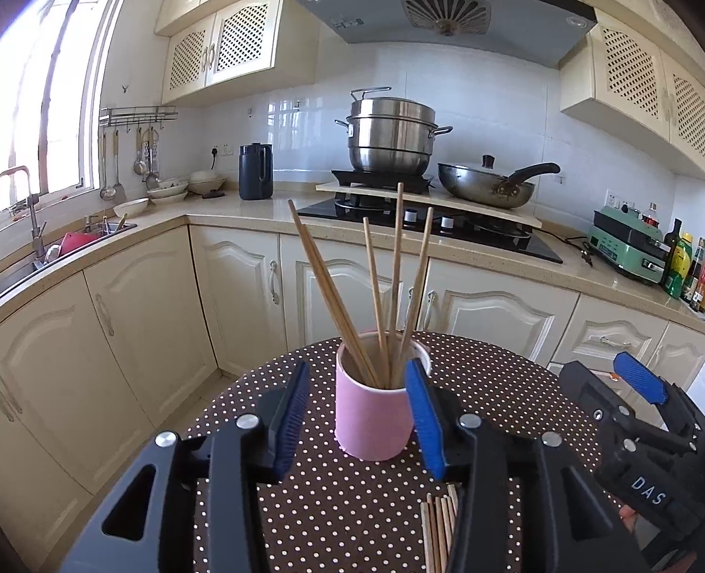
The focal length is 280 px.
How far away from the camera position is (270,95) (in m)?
1.15

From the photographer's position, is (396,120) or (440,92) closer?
(396,120)

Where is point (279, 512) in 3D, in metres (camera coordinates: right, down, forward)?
(-0.067, 0.203, 0.188)

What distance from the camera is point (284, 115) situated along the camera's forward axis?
3.887ft

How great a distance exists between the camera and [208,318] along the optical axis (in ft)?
3.44

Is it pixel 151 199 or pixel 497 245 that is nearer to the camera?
pixel 497 245

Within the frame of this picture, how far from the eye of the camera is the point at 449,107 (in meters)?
0.94

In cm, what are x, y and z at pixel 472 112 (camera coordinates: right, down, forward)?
(48.2, -71.2, 91.7)

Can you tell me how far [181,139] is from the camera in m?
1.21

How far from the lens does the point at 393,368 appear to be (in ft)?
0.86

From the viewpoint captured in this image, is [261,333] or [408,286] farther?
[261,333]

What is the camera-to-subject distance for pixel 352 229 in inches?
26.94

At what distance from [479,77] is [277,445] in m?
1.30

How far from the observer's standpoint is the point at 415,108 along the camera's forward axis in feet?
2.34

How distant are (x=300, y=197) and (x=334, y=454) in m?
1.02

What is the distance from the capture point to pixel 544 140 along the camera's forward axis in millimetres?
844

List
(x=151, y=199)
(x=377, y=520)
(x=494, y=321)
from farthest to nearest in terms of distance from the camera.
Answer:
(x=151, y=199)
(x=494, y=321)
(x=377, y=520)

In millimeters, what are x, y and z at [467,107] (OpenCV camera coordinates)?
(462, -735, 913)

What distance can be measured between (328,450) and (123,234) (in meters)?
0.86

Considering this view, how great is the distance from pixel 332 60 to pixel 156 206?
3.462 ft

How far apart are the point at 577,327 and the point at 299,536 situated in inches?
30.05

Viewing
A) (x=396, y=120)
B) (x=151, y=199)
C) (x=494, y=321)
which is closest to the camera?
(x=494, y=321)

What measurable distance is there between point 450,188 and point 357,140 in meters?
0.32
